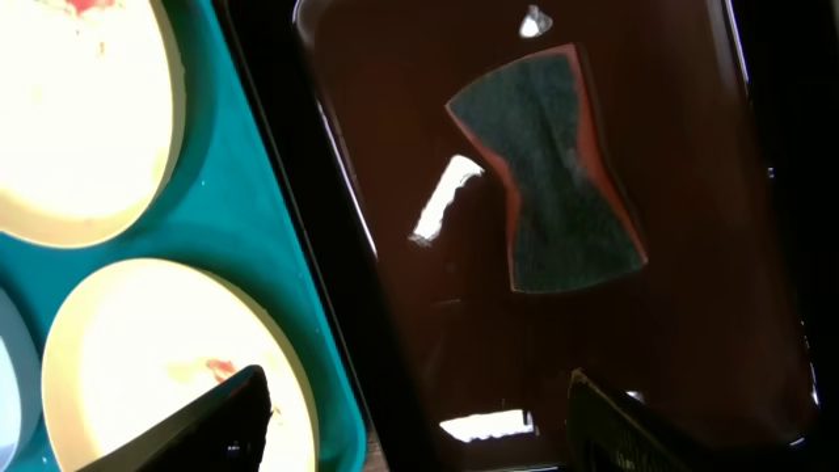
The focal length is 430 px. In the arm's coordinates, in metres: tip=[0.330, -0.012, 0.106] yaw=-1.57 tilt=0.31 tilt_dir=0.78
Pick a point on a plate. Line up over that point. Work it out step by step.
Plate: at (159, 329)
Where the gripper would land: (468, 261)
Gap right in the picture ≈ -0.178 m
Gap up in the picture ≈ -0.052 m
Picture right, in the arm's axes = (cos(yaw), sin(yaw)) = (cos(-1.57), sin(-1.57)) = (0.001, -1.000)
Picture up, in the arm's axes = (-sin(yaw), cos(yaw)) = (1.000, 0.001)
Move = gap right × picture right + gap up × picture up = -0.178 × (0.001, -1.000) + (-0.052) × (1.000, 0.001) = (-0.052, 0.178) m
New position = tip + move = (0.330, -0.012) + (-0.052, 0.178) = (0.278, 0.166) m
Length of the move = √((-0.052)² + 0.178²) = 0.185 m
Lined up before moving (within 0.02 m)? 0.185 ≥ 0.02, so no
